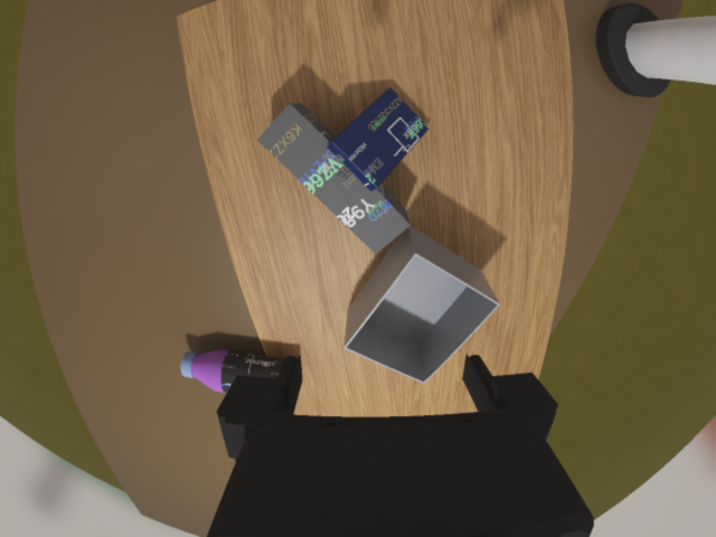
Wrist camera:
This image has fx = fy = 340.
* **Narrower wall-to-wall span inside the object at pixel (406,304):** 0.083 meters
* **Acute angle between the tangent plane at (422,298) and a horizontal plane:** 0°
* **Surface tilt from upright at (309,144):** 90°
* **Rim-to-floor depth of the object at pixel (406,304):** 0.057 meters
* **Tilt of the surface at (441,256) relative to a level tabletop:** 90°
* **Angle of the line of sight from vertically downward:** 28°
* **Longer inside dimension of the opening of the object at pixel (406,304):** 0.102 meters
